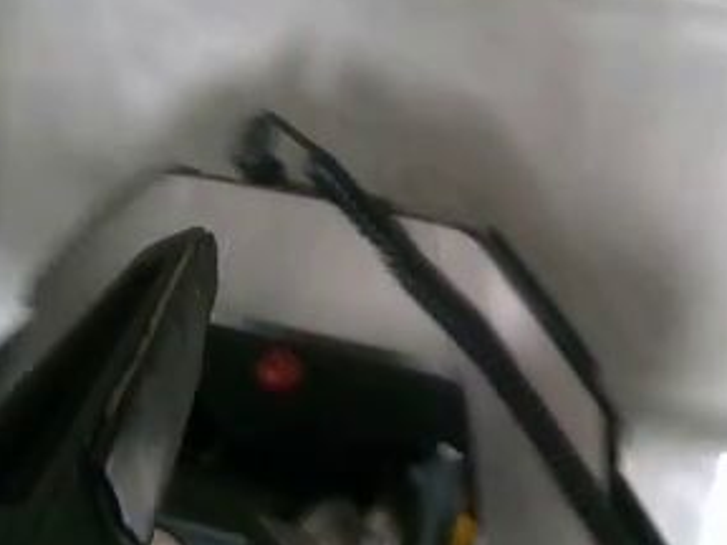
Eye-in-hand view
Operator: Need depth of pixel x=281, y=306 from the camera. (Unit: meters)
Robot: 0.556 m from the camera.
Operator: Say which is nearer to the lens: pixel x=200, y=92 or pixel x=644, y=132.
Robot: Pixel x=644, y=132 is the nearer one.
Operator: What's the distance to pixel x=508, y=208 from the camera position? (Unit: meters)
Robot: It's about 0.749 m away.
